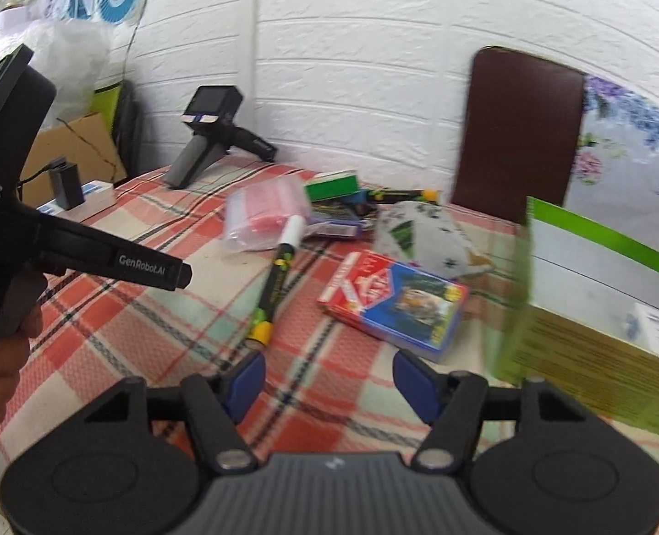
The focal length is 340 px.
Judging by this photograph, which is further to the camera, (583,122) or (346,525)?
(583,122)

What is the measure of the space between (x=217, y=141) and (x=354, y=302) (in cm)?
39.7

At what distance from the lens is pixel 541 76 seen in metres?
0.336

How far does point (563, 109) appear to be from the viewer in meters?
0.339

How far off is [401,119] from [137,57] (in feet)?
2.087

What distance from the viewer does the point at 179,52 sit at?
0.552 m

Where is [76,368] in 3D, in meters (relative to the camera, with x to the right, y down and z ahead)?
(-0.181, 0.070, 0.185)

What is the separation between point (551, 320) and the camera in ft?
0.541

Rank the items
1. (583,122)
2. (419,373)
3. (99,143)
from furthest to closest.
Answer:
(99,143)
(583,122)
(419,373)

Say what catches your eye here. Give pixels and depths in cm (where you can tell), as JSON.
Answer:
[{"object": "marker", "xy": [275, 284], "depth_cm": 25.2}, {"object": "green box", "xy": [601, 330]}, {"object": "card box", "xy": [394, 302], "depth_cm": 23.2}]

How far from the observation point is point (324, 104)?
0.507m

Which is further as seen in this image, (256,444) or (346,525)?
(256,444)

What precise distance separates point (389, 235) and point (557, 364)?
0.175 metres

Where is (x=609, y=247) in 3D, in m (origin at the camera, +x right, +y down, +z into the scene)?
(0.311, -0.026, 0.282)

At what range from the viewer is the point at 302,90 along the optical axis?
20.02 inches

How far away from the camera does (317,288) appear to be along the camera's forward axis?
284mm

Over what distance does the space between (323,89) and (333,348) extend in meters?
0.435

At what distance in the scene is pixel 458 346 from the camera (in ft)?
0.735
